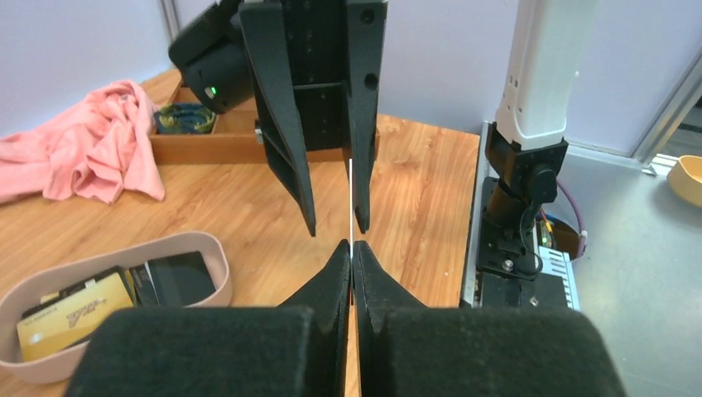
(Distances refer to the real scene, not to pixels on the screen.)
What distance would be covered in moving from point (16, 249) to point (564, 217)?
2.345 feet

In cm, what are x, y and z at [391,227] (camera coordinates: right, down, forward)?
(4.7, 3.5, 48.4)

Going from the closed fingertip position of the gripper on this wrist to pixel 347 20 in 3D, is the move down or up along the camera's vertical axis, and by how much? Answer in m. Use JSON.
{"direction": "up", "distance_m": 0.114}

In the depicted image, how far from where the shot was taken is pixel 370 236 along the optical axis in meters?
0.47

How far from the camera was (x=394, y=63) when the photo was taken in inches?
28.65

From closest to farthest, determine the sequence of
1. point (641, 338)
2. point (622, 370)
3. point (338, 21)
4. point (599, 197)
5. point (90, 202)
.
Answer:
point (338, 21), point (622, 370), point (641, 338), point (90, 202), point (599, 197)

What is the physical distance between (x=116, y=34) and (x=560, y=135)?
2.662ft

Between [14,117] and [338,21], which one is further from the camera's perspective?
[14,117]

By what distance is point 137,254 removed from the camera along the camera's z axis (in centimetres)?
37.1

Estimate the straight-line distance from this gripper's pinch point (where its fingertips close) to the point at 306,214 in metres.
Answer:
0.06

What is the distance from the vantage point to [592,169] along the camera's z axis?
25.14 inches

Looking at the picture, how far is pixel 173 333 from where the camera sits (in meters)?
0.03

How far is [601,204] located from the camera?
1.833 feet

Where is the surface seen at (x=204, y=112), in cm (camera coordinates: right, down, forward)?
(-24.5, -14.4, 56.8)

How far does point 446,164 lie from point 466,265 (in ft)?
0.71

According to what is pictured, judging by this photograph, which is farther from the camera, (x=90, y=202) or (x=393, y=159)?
(x=393, y=159)

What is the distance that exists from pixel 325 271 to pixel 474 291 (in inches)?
14.05

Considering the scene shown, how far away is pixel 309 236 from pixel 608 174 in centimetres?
54.5

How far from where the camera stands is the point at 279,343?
0.03 metres

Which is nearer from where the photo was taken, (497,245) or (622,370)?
(622,370)

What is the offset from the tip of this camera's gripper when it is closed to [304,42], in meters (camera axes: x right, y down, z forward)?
(-0.029, -0.108, 0.050)

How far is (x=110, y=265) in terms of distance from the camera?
1.197ft

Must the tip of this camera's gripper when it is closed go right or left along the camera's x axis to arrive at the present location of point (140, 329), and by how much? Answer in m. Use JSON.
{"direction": "left", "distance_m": 0.020}

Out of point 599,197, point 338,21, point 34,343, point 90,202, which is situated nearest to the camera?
point 338,21

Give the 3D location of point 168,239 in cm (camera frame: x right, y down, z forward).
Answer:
(-20.3, 4.0, 38.2)

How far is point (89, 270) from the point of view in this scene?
357mm

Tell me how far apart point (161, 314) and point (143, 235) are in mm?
474
